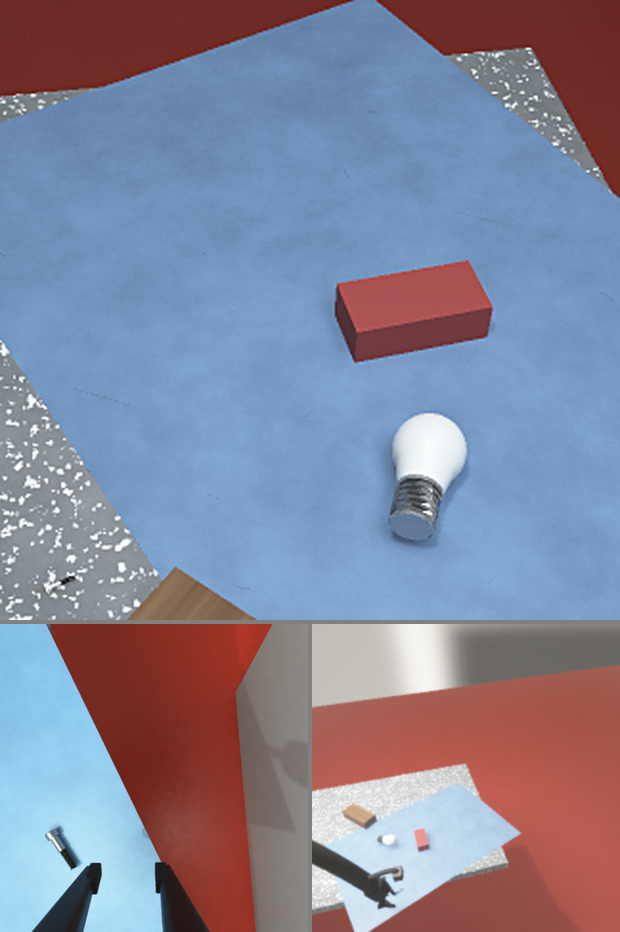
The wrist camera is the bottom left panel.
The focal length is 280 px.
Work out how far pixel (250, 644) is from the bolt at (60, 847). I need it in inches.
About 45.3 inches.
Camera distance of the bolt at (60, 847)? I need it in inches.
About 8.0 inches.
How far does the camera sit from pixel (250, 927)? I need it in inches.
About 42.0 inches.
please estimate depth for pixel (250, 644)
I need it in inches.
About 43.3 inches.
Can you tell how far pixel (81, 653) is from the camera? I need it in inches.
About 46.2 inches.
